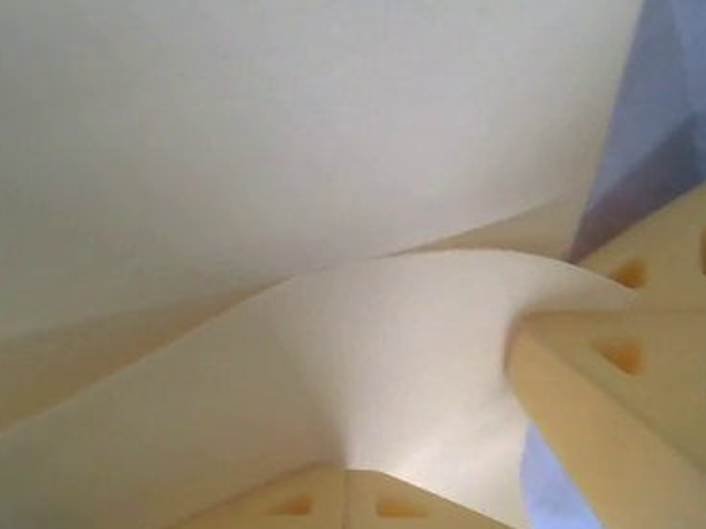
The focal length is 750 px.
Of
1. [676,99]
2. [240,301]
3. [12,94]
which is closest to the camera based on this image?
[12,94]

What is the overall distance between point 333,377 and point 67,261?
0.03 metres

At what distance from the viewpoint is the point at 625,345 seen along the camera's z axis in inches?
3.26

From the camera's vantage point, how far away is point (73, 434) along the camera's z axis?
0.227ft

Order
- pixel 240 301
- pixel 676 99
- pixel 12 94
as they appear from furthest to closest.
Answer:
pixel 676 99
pixel 240 301
pixel 12 94

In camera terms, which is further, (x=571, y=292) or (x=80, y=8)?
(x=571, y=292)

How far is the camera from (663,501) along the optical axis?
7.3 centimetres

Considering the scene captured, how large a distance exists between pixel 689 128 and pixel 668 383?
51mm

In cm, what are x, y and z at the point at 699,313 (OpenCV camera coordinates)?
(3.8, 0.5, 8.2)

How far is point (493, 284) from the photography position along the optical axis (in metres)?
0.09

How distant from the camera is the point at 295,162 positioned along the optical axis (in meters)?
0.07

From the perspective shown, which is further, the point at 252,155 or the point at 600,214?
the point at 600,214

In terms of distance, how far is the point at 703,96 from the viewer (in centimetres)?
10.9

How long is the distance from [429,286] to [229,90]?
0.114 feet

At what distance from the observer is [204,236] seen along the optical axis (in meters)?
0.07

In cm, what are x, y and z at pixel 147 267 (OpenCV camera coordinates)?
(-1.9, 0.0, 6.8)

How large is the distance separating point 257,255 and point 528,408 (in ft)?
0.14

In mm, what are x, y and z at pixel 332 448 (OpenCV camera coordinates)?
(-3, 22, 90)

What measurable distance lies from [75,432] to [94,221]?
0.02 meters

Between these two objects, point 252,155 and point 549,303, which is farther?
point 549,303

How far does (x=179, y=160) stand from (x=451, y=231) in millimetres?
36

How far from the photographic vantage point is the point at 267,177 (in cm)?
7.1

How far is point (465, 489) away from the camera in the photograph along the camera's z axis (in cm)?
11.2
